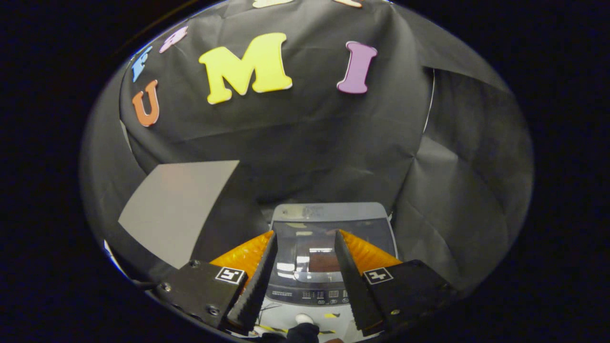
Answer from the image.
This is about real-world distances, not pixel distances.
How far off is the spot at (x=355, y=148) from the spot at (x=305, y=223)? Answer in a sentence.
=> The estimated distance from the spot at (x=355, y=148) to the spot at (x=305, y=223) is 508mm.
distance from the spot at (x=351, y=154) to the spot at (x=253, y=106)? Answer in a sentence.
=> As the crow flies, the spot at (x=351, y=154) to the spot at (x=253, y=106) is 532mm.
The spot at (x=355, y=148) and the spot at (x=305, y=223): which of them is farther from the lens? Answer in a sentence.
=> Between the spot at (x=355, y=148) and the spot at (x=305, y=223), the object deeper in the scene is the spot at (x=355, y=148).
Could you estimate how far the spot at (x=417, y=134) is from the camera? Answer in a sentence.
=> The spot at (x=417, y=134) is at a depth of 529mm.
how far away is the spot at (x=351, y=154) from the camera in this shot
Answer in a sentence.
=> In this image, the depth of the spot at (x=351, y=154) is roughly 764mm.
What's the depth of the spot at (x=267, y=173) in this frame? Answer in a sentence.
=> From the look of it, the spot at (x=267, y=173) is 787mm from the camera.
